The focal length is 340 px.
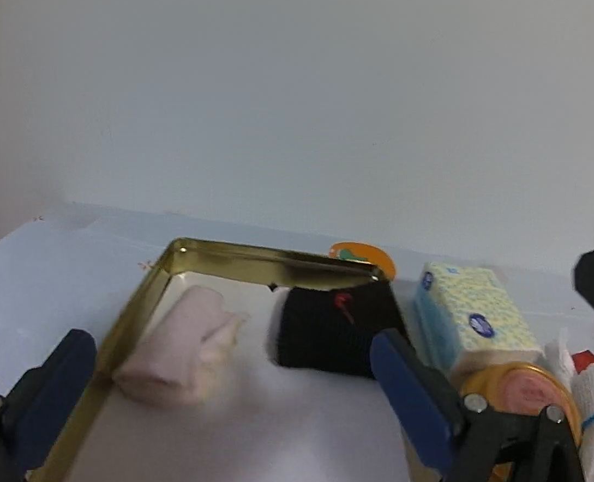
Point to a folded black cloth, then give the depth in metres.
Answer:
(330, 327), 0.250 metres

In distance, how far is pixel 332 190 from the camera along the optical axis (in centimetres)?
42.7

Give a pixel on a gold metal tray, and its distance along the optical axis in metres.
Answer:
[242,256], 0.304 metres

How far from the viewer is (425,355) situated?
0.902 feet

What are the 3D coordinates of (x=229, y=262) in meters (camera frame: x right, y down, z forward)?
(-0.062, 0.020, 0.306)

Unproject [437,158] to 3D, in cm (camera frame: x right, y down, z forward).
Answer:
(18.6, -10.4, 39.8)

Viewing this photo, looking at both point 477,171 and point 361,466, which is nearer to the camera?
point 361,466

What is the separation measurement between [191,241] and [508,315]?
0.298m

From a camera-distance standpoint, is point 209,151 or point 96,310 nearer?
point 96,310

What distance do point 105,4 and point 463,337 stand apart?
54.4 centimetres

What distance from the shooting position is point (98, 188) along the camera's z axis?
0.433 meters

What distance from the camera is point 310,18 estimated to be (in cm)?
32.7

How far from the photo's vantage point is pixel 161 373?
0.180 m

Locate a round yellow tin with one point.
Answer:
(526,397)

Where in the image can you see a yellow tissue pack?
(474, 318)

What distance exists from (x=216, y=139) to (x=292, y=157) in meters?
0.098

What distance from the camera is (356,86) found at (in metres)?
0.363

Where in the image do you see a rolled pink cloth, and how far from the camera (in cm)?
(172, 349), 19.8 cm

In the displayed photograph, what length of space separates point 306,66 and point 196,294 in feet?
0.929

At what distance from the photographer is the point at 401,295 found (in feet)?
1.171

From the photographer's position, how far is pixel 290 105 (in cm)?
37.8

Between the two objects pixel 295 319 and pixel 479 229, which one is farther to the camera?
pixel 479 229
